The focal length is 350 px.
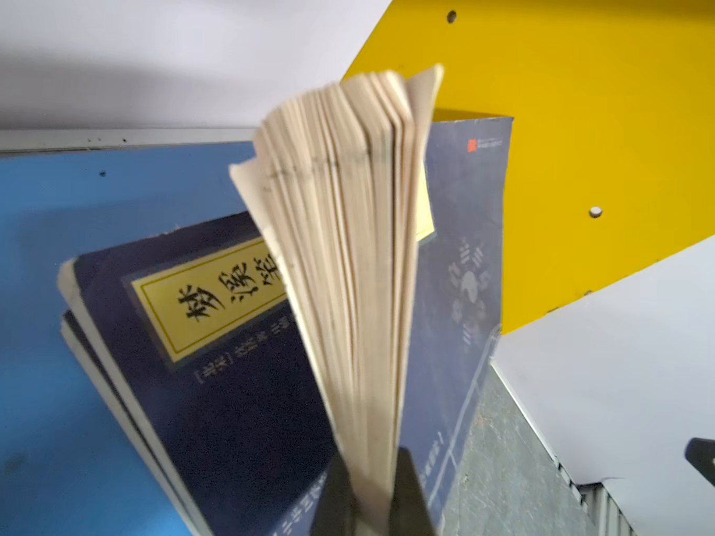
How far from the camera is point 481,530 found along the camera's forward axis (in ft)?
1.270

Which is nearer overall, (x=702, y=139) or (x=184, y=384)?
(x=184, y=384)

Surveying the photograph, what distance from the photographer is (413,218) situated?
6.8cm

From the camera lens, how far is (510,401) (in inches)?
21.17

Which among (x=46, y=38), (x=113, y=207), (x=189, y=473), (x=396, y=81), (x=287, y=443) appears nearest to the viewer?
(x=396, y=81)

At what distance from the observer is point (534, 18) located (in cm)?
17.5

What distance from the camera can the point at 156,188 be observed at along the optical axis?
0.181 meters

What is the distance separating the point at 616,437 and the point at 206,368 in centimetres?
64.8

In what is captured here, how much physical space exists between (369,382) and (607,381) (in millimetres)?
589

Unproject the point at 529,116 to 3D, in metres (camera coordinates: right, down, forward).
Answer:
(0.092, -0.075, 0.188)

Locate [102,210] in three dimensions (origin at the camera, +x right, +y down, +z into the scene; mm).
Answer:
(-115, -24, 160)

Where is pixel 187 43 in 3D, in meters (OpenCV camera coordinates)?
(-0.164, -0.203, 0.343)

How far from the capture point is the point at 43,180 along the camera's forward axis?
0.151 meters

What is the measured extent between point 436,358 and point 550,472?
50.3 centimetres

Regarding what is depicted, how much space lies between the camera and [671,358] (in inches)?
18.35

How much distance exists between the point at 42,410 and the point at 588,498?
0.746m

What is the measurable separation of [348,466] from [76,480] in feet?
0.337

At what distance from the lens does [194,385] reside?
0.125 m

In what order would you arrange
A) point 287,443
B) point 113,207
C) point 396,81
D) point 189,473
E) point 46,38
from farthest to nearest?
point 46,38, point 113,207, point 287,443, point 189,473, point 396,81

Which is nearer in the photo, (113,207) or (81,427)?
(81,427)

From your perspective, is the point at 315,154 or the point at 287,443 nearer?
the point at 315,154

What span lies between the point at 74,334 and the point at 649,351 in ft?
2.019

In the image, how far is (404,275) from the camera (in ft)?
0.230
